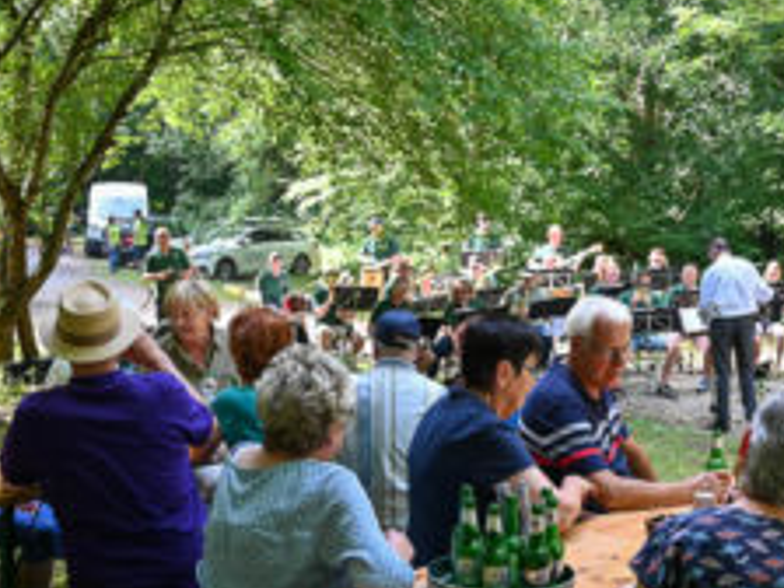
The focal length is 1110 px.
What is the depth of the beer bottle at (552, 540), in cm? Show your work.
Opposite edges: (547, 488), (556, 579)
Actual span ≈ 22.9 cm
Span in the image = √((556 - 547)² + (579 - 488)²) = 91 px
Depth = focal length · actual span / span in the image = 1110 · 22.9 / 91 = 279.3 cm
